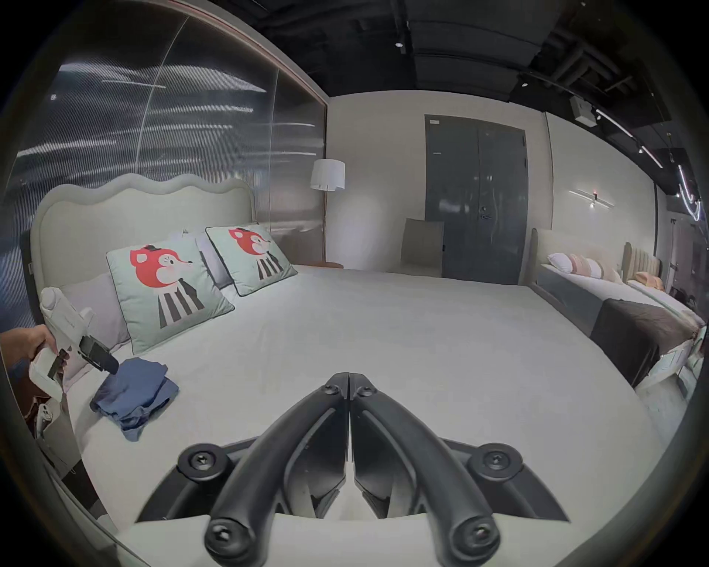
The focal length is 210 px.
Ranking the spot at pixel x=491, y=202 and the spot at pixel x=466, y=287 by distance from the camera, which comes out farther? spot at pixel x=491, y=202
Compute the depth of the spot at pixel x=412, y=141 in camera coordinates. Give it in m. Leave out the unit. 2.25
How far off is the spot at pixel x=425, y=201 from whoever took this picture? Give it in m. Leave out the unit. 2.45
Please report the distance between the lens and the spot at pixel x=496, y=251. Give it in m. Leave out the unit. 2.37
